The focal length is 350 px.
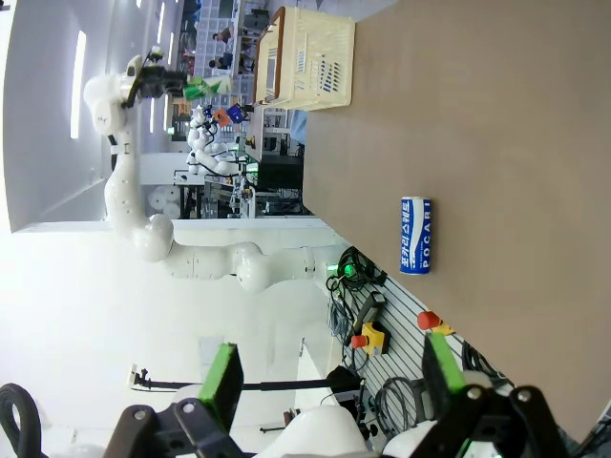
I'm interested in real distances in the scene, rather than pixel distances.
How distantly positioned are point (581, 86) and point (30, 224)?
2868 mm

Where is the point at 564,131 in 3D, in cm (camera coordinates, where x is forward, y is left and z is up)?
(30.9, -30.1, 12.3)

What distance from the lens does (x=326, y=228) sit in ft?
7.143

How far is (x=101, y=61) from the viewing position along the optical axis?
327.6 centimetres

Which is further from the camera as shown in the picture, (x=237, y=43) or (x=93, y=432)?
(x=237, y=43)

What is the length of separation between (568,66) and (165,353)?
228.5cm

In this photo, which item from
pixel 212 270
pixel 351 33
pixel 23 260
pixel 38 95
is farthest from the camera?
pixel 38 95

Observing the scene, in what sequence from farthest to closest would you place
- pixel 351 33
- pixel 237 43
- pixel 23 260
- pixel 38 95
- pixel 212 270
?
pixel 237 43 > pixel 38 95 > pixel 23 260 > pixel 212 270 > pixel 351 33

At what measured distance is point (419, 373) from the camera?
0.802m

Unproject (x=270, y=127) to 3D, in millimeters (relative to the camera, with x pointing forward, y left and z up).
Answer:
(3153, 338, 1038)

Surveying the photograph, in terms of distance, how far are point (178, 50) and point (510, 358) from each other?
6363 mm

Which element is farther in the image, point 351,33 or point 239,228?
point 239,228

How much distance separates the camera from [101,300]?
5.987 ft

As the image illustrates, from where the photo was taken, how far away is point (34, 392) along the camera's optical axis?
5.975ft

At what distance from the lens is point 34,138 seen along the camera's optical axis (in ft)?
6.619

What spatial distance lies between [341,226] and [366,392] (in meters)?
0.586

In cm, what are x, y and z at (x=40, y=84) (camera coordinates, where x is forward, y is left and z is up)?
(199.2, 214.2, 123.0)

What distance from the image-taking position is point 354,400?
1.157 meters

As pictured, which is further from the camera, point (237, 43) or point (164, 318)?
point (237, 43)

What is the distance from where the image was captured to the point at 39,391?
1.834 m

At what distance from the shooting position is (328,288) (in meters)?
1.202

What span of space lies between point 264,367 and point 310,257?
131.7cm

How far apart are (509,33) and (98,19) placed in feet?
14.273
